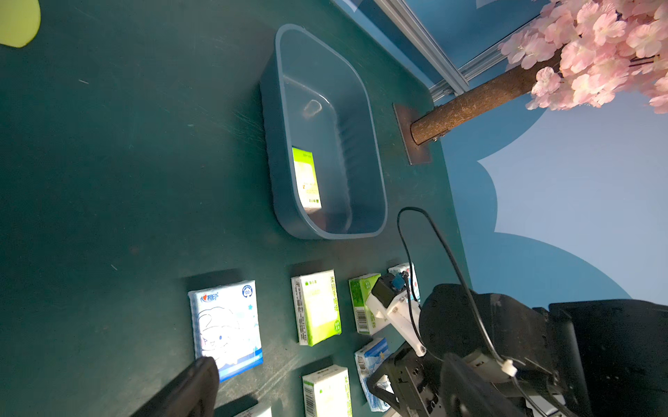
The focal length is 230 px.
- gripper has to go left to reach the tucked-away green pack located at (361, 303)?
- No.
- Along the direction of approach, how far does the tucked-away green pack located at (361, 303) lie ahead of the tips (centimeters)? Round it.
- 18 centimeters.
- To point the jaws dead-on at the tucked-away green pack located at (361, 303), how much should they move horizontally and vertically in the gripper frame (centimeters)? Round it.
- 4 centimeters right, then 15 centimeters down.
